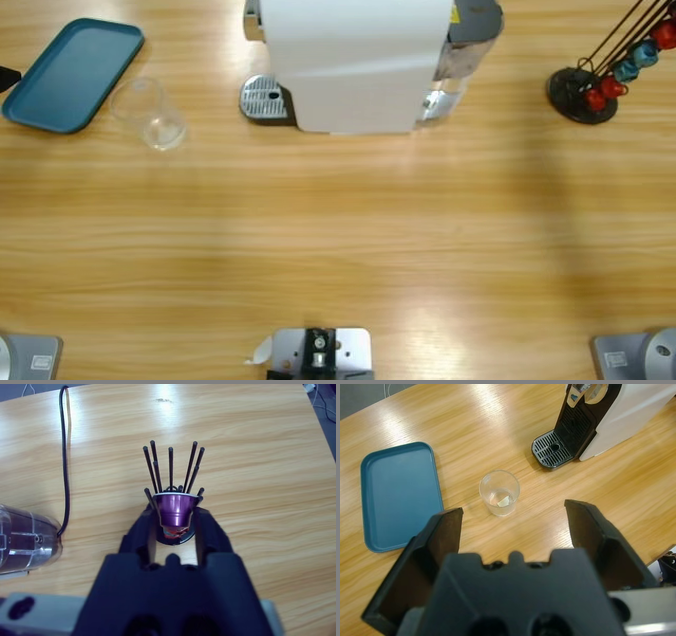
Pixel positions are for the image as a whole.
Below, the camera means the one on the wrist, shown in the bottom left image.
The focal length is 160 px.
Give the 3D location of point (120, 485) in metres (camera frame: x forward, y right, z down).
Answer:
(0.324, -0.108, -0.065)

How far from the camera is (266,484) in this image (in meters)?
0.335

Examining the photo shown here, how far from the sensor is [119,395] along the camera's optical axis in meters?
0.364

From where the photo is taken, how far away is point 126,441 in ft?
1.124

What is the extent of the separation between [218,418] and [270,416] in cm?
12.8

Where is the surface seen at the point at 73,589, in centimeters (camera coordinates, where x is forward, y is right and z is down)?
(28.4, -18.2, 13.2)

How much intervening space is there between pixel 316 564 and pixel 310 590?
5.4 centimetres

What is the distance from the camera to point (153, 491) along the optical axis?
32.4 centimetres

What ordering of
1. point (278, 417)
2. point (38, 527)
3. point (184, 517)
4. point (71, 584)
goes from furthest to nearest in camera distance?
point (278, 417) → point (71, 584) → point (38, 527) → point (184, 517)

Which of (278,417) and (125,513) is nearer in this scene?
(125,513)

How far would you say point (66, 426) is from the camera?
34.5 centimetres

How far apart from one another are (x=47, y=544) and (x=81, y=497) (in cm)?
10.4

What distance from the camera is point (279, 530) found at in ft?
1.040

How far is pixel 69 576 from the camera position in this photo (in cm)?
28.8

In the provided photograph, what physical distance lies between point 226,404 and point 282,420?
140 mm

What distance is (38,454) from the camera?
0.331 meters

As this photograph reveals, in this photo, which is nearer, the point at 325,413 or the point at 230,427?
the point at 230,427
